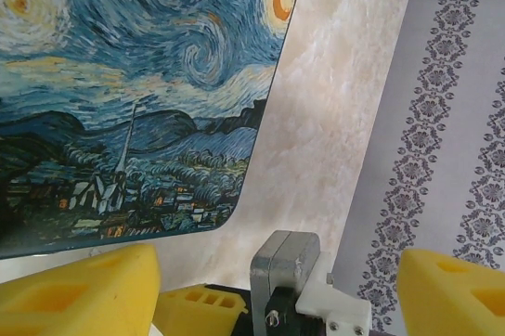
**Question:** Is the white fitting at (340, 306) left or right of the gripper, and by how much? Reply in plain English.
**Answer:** Looks like 25 millimeters to the right.

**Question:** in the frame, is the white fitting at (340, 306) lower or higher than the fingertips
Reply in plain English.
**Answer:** In the frame, the white fitting at (340, 306) appears lower than the fingertips.

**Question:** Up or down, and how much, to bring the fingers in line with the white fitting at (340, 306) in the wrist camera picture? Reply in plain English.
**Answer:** Approximately 59 millimeters down.

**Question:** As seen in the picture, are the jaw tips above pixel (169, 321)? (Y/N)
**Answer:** Y.

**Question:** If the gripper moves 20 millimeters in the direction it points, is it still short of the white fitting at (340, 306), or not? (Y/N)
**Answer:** Y

